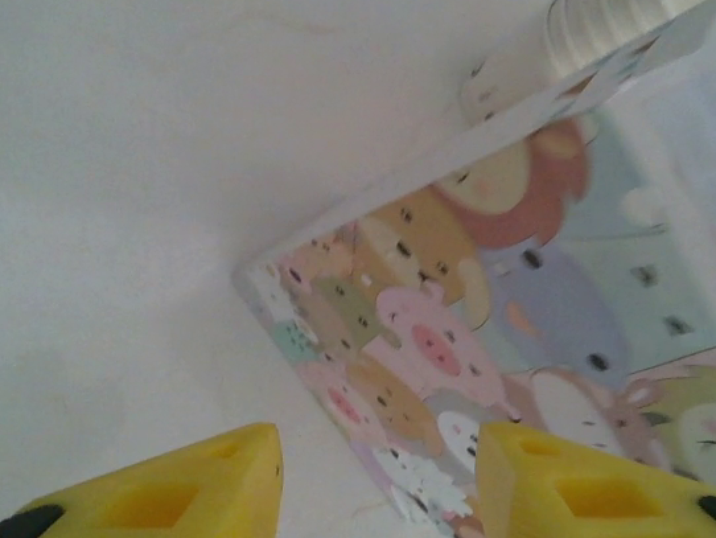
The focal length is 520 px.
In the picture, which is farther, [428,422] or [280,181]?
[280,181]

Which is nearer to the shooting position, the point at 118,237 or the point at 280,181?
the point at 118,237

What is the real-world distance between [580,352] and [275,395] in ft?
0.748

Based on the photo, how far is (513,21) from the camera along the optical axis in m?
0.527

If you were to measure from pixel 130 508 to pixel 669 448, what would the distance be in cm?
14.5

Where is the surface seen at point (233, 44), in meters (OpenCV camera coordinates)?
(-0.087, -0.157, 0.360)

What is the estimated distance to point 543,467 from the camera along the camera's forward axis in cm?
7.2

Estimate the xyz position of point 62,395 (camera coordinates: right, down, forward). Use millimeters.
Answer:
(-156, 67, 278)

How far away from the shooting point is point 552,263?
0.139 metres

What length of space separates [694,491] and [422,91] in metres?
0.422

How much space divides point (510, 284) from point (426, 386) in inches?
3.62

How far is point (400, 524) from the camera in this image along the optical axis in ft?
1.212

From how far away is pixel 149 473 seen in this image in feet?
0.241

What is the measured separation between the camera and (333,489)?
13.69 inches

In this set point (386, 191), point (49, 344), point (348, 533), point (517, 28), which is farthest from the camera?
point (517, 28)

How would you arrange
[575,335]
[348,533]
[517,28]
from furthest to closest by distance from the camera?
1. [517,28]
2. [348,533]
3. [575,335]

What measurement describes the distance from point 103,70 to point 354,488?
312mm

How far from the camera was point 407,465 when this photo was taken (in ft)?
0.997

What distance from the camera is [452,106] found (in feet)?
1.513

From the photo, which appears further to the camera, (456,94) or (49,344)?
(456,94)

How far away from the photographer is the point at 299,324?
297 millimetres

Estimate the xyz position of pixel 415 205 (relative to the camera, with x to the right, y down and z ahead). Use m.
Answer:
(0.018, -0.020, 0.165)

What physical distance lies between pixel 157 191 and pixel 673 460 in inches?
11.50
